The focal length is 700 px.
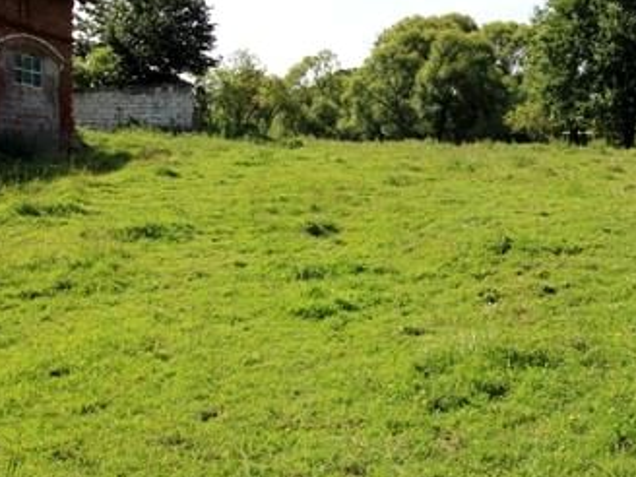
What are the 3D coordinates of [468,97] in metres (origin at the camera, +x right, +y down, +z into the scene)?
(9.75, -9.13, 43.56)

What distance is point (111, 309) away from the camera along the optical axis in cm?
761

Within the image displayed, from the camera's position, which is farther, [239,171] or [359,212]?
[239,171]

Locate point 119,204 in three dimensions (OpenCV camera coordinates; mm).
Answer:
(-3119, -615, 12222)

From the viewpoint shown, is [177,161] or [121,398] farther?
[177,161]

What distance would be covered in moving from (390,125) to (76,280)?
40.8 metres

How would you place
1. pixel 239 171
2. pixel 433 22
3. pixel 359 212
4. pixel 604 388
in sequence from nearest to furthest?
pixel 604 388, pixel 359 212, pixel 239 171, pixel 433 22

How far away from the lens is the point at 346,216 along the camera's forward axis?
1157 centimetres

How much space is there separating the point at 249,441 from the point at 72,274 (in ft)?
14.7

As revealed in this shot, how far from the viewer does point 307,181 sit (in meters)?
14.4

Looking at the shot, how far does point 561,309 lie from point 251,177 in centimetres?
916

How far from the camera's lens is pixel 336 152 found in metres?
20.2

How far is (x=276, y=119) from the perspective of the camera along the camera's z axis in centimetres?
4551

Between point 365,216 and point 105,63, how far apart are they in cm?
3103

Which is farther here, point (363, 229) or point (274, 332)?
point (363, 229)

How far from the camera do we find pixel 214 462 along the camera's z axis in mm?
4660

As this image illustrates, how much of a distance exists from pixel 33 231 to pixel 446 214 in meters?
5.95

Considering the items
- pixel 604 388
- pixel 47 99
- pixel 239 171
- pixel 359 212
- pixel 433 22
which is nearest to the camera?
pixel 604 388

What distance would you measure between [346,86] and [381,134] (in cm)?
641

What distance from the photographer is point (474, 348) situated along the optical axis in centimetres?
590

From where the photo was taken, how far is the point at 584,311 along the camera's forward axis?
6.70m

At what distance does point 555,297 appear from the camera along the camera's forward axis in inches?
283

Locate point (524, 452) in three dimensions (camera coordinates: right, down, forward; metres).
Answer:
(1.35, 1.38, 4.47)
